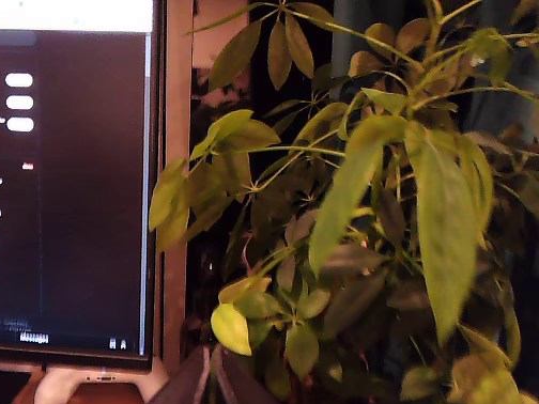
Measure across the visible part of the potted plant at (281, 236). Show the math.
Actual span ≈ 32.3 cm
Endpoints: (157, 236), (514, 236)
Apparent span = 514 − 157 = 357 px
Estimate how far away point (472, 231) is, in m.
0.199
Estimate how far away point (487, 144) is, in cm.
38.3
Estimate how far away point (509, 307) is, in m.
0.370
